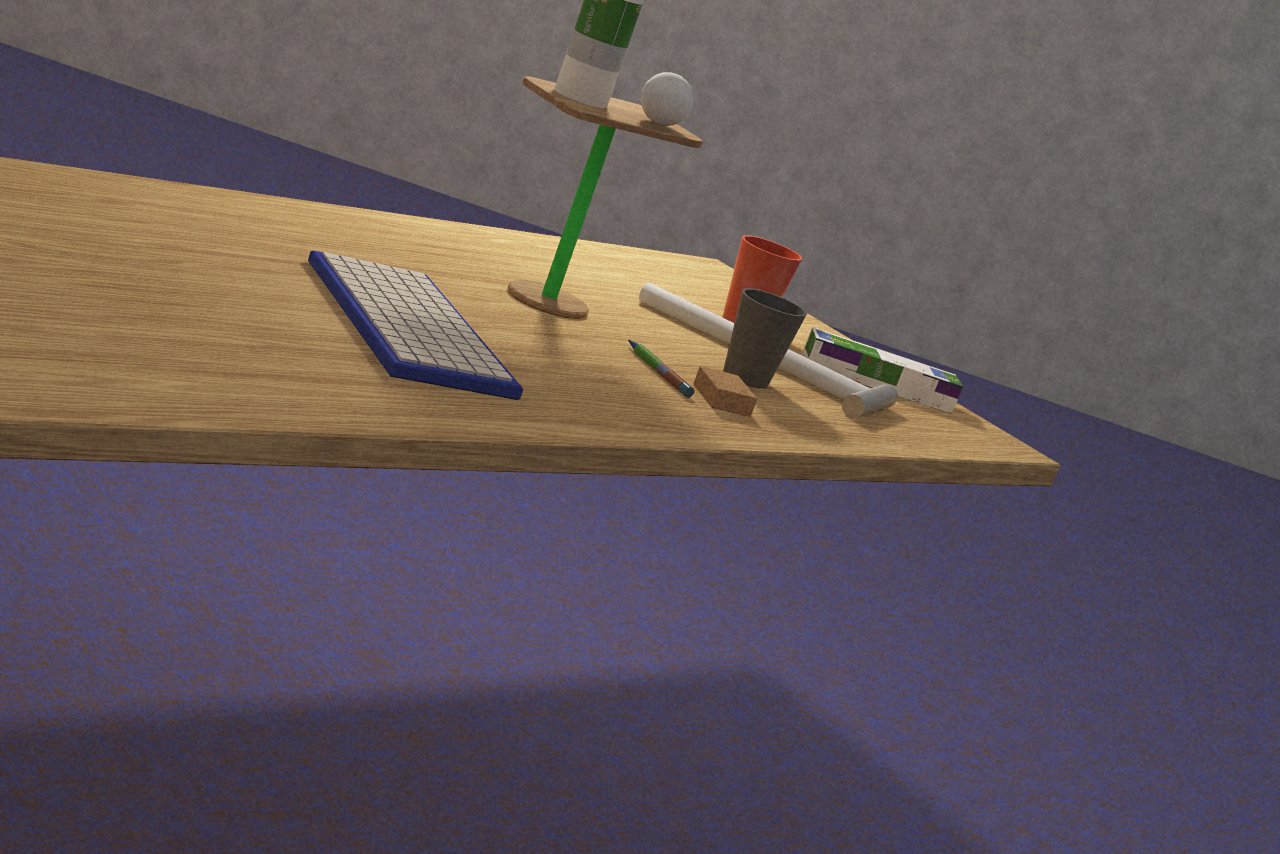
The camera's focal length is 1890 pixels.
[request] Compute the depth difference, pixel (866, 351) minus the box at (725, 391).
[reply] approximately 1.0 feet
[request] How far are pixel (697, 70) and the box at (725, 391) from each other?
[reply] approximately 11.0 feet
[request] Work out how far the marker at (662, 369) is from the camera's viewpoint.
[reply] approximately 6.5 feet
[request] distance camera the cup at (760, 271)
[reply] approximately 7.4 feet
[request] I need to know: is pixel (1227, 779) over 8 feet from the camera?
[reply] yes
[request] Ranking pixel (322, 224) and pixel (697, 70) by distance from the camera, which comes out farther?
[reply] pixel (697, 70)
[request] Which would the camera see as farther away: pixel (431, 350) or pixel (919, 388)?
[reply] pixel (919, 388)
